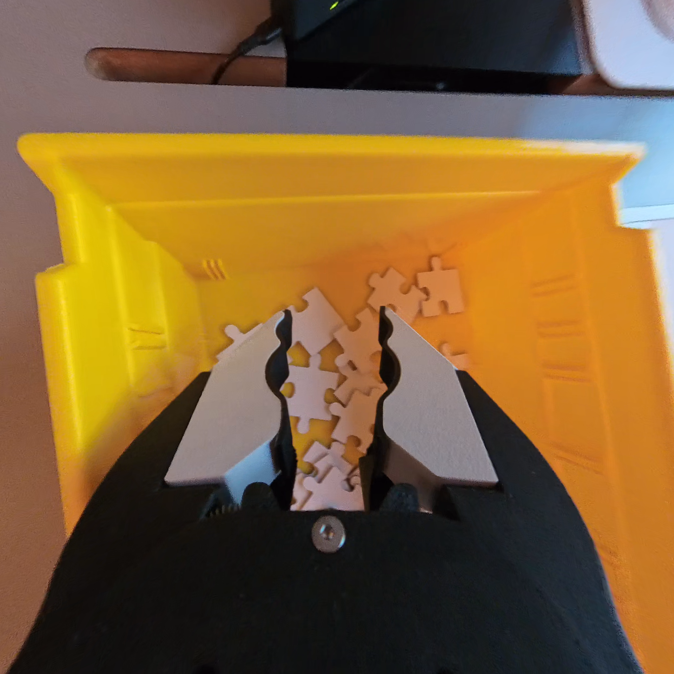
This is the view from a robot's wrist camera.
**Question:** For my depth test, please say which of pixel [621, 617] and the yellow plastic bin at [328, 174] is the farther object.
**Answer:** Pixel [621, 617].

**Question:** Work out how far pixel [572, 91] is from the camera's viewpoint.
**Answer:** 10.1 inches.

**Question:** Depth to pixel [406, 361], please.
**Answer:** 3.8 inches.

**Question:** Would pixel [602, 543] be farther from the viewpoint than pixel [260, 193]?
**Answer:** Yes.

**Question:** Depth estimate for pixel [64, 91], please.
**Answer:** 6.4 inches.

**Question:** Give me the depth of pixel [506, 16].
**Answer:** 9.0 inches.

